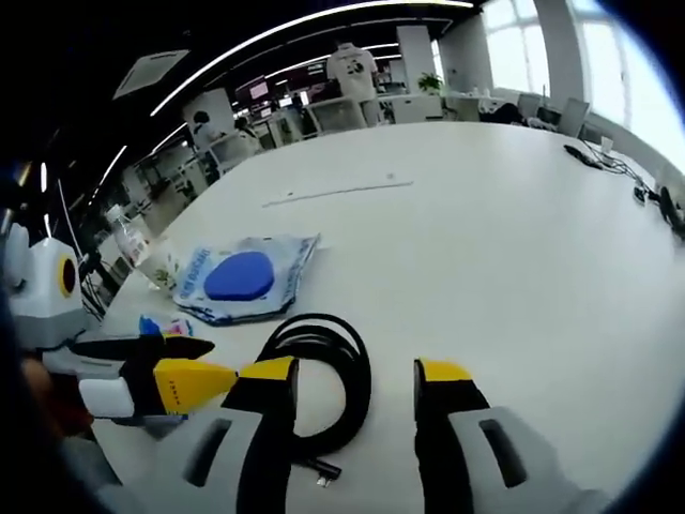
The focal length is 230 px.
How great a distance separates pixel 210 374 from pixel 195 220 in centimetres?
56.6

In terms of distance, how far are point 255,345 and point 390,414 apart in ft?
0.449

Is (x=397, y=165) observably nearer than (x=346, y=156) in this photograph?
Yes

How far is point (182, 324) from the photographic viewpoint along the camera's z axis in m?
0.216

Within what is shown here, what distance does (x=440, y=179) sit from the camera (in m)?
0.352

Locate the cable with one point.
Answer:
[326, 369]

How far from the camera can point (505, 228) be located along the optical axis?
23.2 centimetres

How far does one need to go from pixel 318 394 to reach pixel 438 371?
3.96 inches

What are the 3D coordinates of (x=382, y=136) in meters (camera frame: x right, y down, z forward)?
(0.095, -0.398, 0.641)

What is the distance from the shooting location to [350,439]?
0.374 ft

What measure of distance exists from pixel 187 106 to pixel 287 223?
6.605 meters

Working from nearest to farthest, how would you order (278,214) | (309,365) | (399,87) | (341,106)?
(309,365), (278,214), (341,106), (399,87)

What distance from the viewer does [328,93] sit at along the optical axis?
6.899 ft

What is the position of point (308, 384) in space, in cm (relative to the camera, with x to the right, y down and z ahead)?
(-3.4, 9.7, 15.5)

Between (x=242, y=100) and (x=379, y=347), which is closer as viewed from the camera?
(x=379, y=347)

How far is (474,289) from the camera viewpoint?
0.609 feet

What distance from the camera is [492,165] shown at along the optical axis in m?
0.366

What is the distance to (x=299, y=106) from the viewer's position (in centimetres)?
265.3
